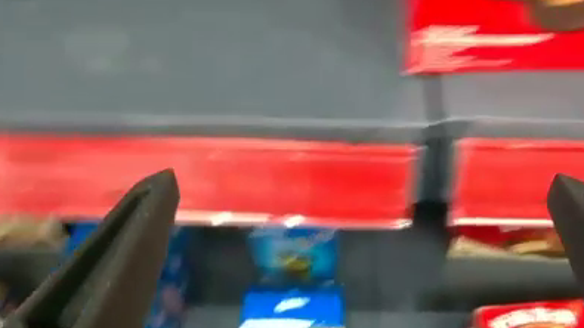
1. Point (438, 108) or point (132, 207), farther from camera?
Point (438, 108) is further away.
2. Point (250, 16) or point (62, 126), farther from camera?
Point (250, 16) is further away.
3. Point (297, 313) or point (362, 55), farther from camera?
Point (297, 313) is further away.
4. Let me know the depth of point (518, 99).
20.8 cm from the camera.
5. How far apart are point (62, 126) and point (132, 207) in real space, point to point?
I'd say 14.3 cm.
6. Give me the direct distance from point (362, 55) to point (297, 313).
Approximately 29.9 cm.
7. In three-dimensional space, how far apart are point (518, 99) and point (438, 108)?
About 3.5 cm, straight-line.
